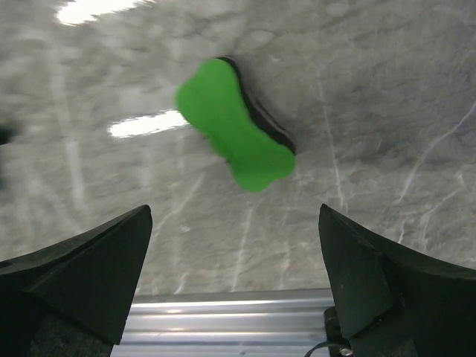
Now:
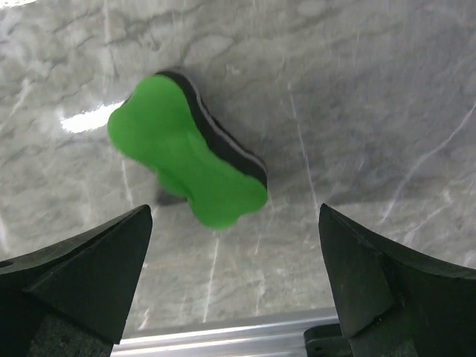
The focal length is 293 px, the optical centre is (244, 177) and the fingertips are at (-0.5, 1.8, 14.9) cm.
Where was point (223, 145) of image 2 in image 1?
[262, 120]
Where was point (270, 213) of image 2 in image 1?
[297, 186]
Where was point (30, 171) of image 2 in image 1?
[107, 138]
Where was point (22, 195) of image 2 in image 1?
[99, 158]
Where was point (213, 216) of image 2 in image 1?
[249, 184]
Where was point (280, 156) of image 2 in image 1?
[307, 133]
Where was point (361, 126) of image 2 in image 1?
[378, 109]
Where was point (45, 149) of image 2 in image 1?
[122, 120]
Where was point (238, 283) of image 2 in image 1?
[266, 254]
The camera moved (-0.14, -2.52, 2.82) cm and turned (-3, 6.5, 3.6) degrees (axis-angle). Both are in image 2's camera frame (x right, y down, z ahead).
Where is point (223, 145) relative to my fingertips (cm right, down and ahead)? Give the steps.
Match in image 1: (262, 120)
Lens distortion: small
Without the rotation = (262, 120) rotated by (3, -6.5, -3.6) degrees = (225, 104)
Disparity in y = 104 - 145 = -41 px
Pixels from centre = 104 - 177 = -73 px
Depth = (focal length × move down - pixels from centre × move ahead) / disparity = (293 × (-2.52) - (-73) × 2.82) / (-41) = (-738.36 - (-205.86)) / (-41) = -532.5 / (-41) = 13.0 cm
Right of the camera = (x - centre x) × depth / focal length = (223 - 244) × 13.0 / 293 = -0.9 cm
Down from the camera = (y - centre y) × depth / focal length = (145 - 177) × 13.0 / 293 = -1.4 cm
Offset = (right, down, depth) - fingertips = (-0.9, -1.4, 13.0) - (-0.5, 1.8, 14.9) = (-0.4, -3.2, -1.9) cm
Between the fingers? no
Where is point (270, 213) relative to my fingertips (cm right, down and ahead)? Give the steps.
Match in image 1: (297, 186)
Lens distortion: small
Without the rotation = (297, 186) rotated by (3, -6.5, -3.6) degrees = (263, 168)
Disparity in y = 168 - 213 = -45 px
Pixels from centre = 168 - 177 = -9 px
Depth = (focal length × move down - pixels from centre × move ahead) / disparity = (293 × (-2.52) - (-9) × 2.82) / (-45) = (-738.36 - (-25.38)) / (-45) = -712.98 / (-45) = 15.8 cm
Right of the camera = (x - centre x) × depth / focal length = (270 - 244) × 15.8 / 293 = 1.4 cm
Down from the camera = (y - centre y) × depth / focal length = (213 - 177) × 15.8 / 293 = 1.9 cm
Offset = (right, down, depth) - fingertips = (1.4, 1.9, 15.8) - (-0.5, 1.8, 14.9) = (1.9, 0.1, 0.9) cm
Between the fingers? yes
